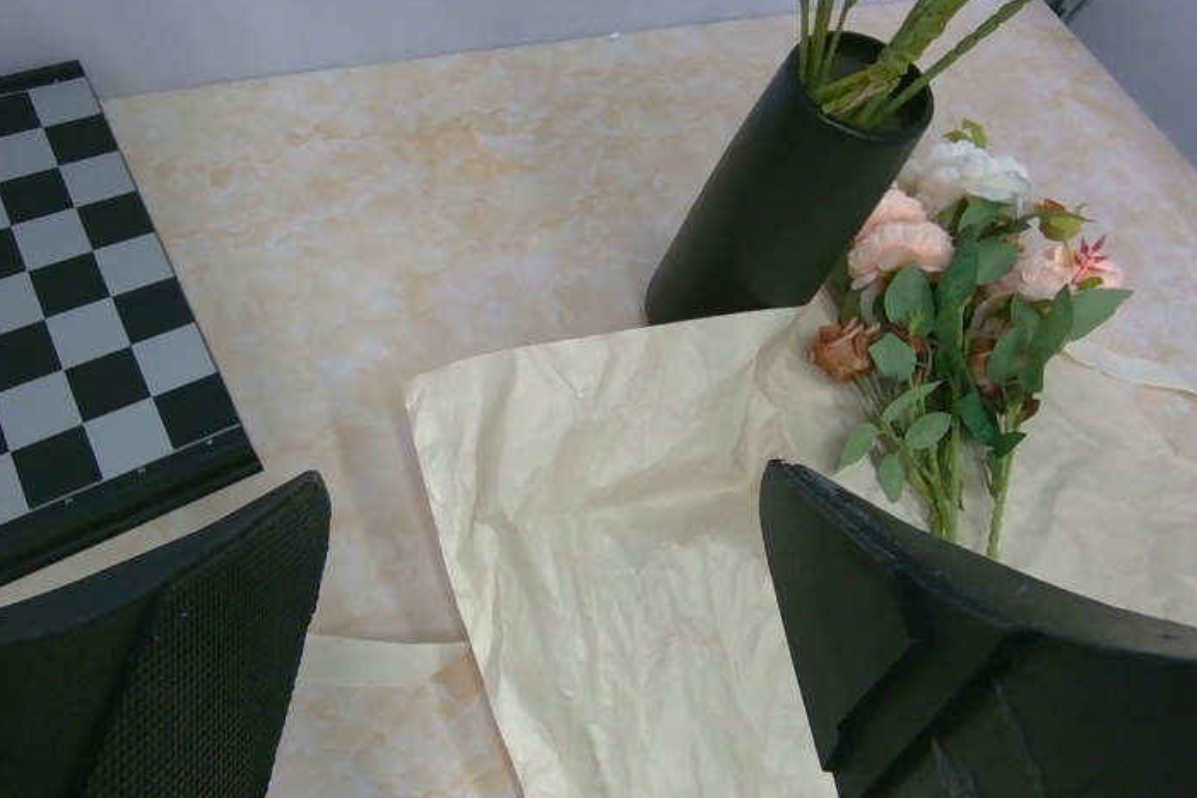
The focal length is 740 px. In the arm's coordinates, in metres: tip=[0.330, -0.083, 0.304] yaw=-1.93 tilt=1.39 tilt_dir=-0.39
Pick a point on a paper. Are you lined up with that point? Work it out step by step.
Paper: at (599, 440)
Going straight down, the gripper lands at: (488, 671)
Offset right in the image: about 0.054 m
Offset up in the image: about 0.118 m
Image right, in the arm's axes = (cos(yaw), sin(yaw)) = (cos(-1.93), sin(-1.93)) = (-0.352, -0.936)
Image up, in the arm's axes = (-sin(yaw), cos(yaw)) = (0.936, -0.352)
Move = offset right * image right + offset up * image up = 0.054 * (-0.352, -0.936) + 0.118 * (0.936, -0.352) = (0.091, -0.092) m
Target = tip + move = (0.330, -0.083) + (0.091, -0.092) = (0.421, -0.175) m
Length of the move = sqrt(0.091^2 + (-0.092)^2) = 0.129 m
Lined up (within 0.02 m)? 0.129 >= 0.02, so no
